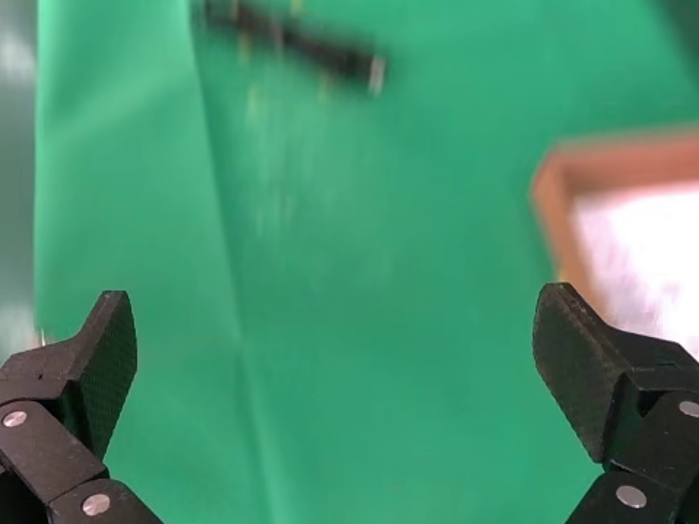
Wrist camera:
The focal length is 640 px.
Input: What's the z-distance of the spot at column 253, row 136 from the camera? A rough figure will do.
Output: Approx. 564 millimetres
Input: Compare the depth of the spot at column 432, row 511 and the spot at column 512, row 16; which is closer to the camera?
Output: The spot at column 432, row 511
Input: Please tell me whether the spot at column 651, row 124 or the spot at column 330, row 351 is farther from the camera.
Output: The spot at column 651, row 124
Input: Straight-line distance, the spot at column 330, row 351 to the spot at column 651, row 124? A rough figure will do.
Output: Approx. 350 millimetres
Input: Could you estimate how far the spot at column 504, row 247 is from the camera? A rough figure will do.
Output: Approx. 528 millimetres
